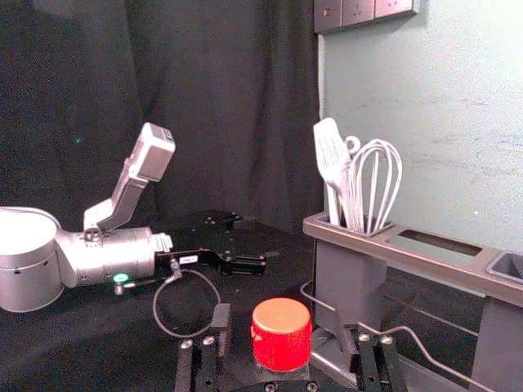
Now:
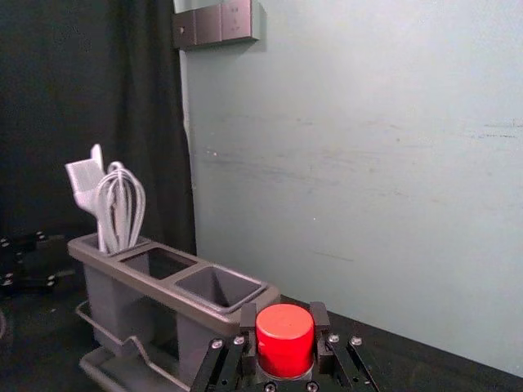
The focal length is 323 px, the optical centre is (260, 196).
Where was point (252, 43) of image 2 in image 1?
[409, 18]
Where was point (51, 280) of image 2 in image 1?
[262, 260]
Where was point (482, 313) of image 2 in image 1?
out of view
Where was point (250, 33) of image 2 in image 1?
[411, 6]
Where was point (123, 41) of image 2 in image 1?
[267, 29]
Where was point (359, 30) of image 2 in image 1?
out of view
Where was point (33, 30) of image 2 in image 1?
[194, 25]
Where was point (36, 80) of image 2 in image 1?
[193, 72]
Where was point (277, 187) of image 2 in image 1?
[429, 177]
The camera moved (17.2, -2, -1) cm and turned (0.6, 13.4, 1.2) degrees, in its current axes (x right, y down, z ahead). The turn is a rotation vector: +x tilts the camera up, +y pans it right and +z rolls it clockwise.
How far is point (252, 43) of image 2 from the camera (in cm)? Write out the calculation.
In image 1: (409, 18)
Lens distortion: small
With the camera's turn undone = (409, 18) rotated by (-0.6, -13.4, -1.2) degrees = (321, 33)
Parallax in x = 321 - 252 = 69 px
Pixels from centre = 321 - 260 = 61 px
Depth = (focal length * move right - pixels from centre * move ahead) / parallax = (323 * 17.2 - 61 * (-1)) / 69 = (5555.6 - (-61)) / 69 = 5616.6 / 69 = 81.4 cm
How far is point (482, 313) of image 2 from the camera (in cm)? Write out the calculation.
In image 1: out of view, so can't triangulate
Depth ≈ 65.4 cm
